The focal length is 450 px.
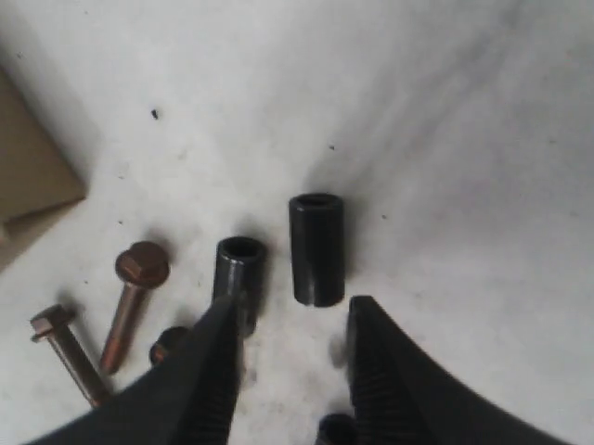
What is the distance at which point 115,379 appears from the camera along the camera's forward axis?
0.217 m

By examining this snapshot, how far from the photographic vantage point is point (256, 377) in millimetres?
187

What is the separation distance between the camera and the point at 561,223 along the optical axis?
133mm

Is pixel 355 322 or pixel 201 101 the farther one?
pixel 201 101

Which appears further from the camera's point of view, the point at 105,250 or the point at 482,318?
the point at 105,250

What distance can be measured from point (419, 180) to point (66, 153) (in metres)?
0.141

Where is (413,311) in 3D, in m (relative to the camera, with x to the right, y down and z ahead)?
(0.039, 0.037, 0.156)

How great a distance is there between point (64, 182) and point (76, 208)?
0.056ft

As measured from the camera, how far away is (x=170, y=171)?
174 mm

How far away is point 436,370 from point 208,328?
0.046 meters

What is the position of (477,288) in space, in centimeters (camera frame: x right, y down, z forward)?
(5.7, 2.7, 14.6)

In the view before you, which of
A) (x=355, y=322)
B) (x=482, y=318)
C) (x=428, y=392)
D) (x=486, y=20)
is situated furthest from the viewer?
(x=482, y=318)

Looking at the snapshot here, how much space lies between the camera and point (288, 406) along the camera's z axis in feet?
0.609

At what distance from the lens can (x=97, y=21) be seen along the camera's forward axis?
0.549 feet

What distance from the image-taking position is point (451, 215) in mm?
143

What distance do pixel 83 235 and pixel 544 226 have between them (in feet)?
0.579

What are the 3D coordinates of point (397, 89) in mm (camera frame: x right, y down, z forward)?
(30, -34, 138)

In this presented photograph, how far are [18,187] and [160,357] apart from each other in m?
0.082

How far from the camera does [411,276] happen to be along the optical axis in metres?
0.153

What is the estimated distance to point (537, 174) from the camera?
13.1cm

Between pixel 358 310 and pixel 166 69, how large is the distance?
0.362 feet

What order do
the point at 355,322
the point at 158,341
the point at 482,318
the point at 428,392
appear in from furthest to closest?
the point at 158,341, the point at 482,318, the point at 355,322, the point at 428,392

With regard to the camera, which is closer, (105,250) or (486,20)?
(486,20)
